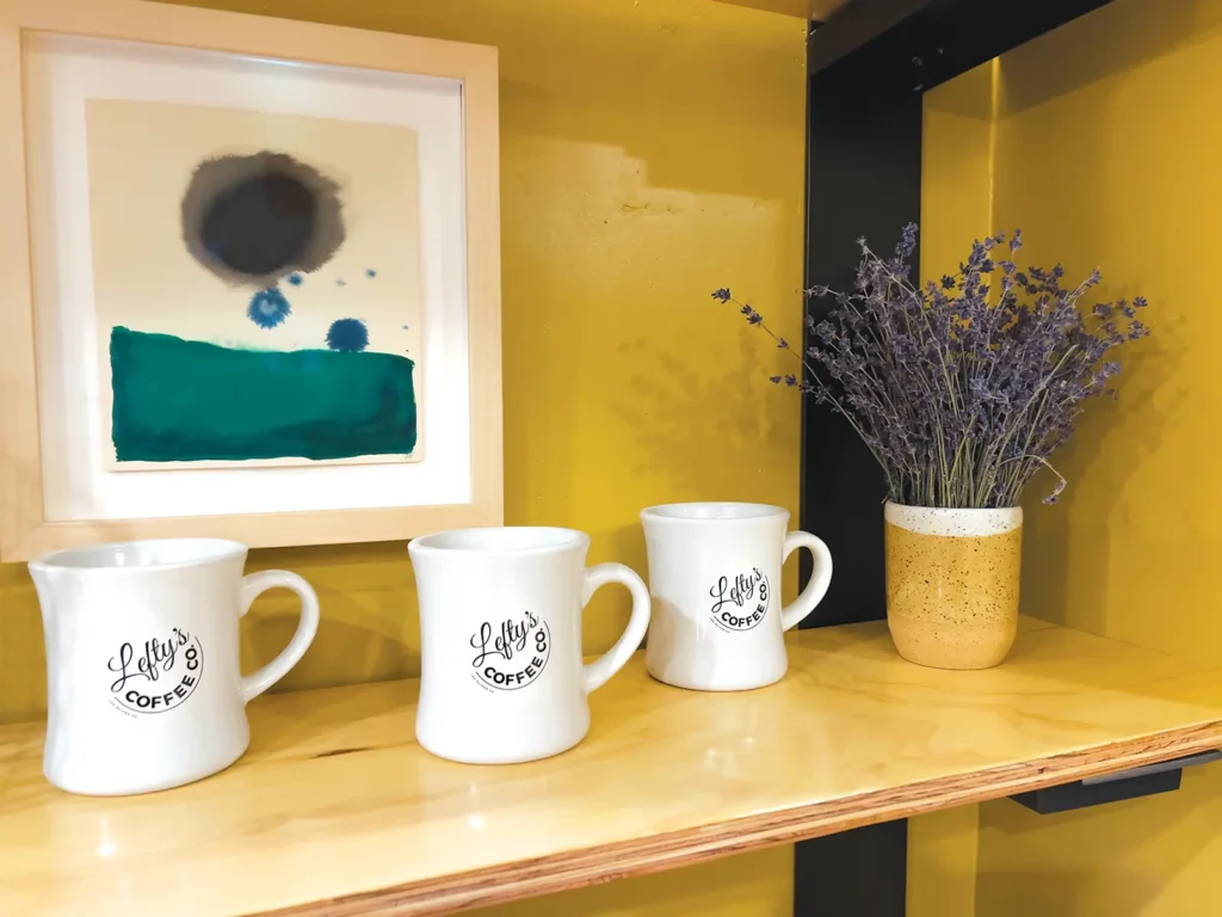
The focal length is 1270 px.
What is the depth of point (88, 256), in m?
0.599
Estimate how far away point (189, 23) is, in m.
0.600
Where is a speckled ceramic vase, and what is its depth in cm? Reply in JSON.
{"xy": [954, 583], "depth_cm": 66.1}
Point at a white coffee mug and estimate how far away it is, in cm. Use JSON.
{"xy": [152, 660], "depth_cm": 53.5}
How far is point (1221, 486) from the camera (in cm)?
65.1
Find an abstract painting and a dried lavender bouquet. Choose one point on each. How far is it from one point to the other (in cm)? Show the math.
Abstract painting: at (254, 287), depth ≈ 62.5 cm
Dried lavender bouquet: at (958, 368), depth ≈ 66.8 cm
Difference in the image plane ≈ 36.0 cm
Depth difference = 66.8 - 62.5 = 4.3 cm
Straight-line distance = √(difference in the image plane² + depth difference²) = √(36.0² + 4.3²) = 36.3 cm
